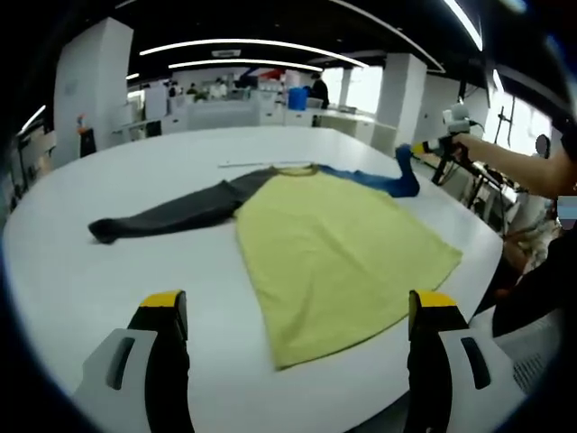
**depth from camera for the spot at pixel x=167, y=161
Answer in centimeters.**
approx. 49.5 centimeters

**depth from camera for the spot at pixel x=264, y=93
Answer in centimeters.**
approx. 209.2 centimeters

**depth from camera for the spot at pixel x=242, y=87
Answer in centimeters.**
approx. 490.5 centimeters

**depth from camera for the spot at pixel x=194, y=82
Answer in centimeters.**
approx. 433.9 centimeters

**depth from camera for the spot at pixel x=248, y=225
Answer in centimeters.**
approx. 29.1 centimeters

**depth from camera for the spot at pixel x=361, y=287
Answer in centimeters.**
approx. 21.8 centimeters

